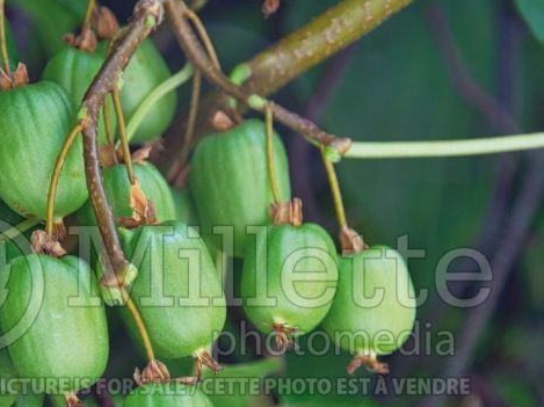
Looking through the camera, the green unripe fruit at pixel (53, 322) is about 30 centimeters away.
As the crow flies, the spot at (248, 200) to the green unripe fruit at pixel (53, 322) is 6 centimeters.
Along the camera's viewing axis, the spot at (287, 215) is 33 centimeters out.
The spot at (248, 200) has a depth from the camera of 34 centimeters.
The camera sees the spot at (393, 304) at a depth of 33 centimeters.
